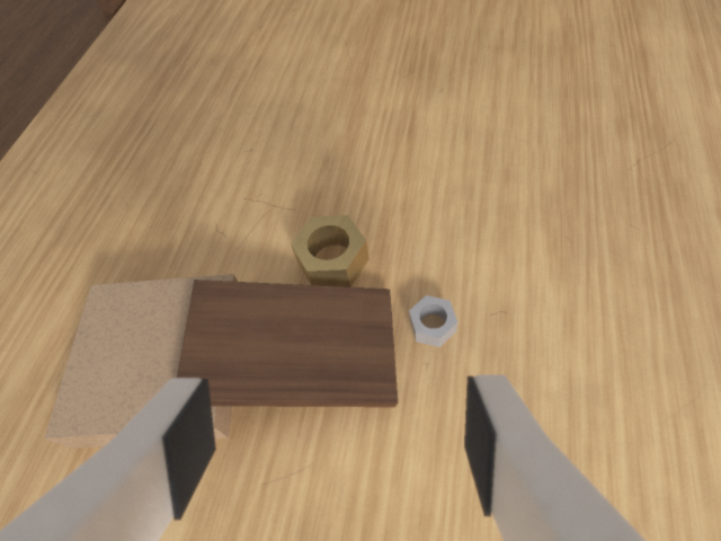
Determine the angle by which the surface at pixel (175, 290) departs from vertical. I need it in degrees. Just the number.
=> 90
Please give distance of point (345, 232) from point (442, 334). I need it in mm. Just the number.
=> 70
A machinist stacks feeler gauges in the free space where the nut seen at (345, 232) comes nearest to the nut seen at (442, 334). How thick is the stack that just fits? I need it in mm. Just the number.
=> 34
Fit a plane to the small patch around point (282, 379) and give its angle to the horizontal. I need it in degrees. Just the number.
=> 14
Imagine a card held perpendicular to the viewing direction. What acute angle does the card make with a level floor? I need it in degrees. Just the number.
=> 33
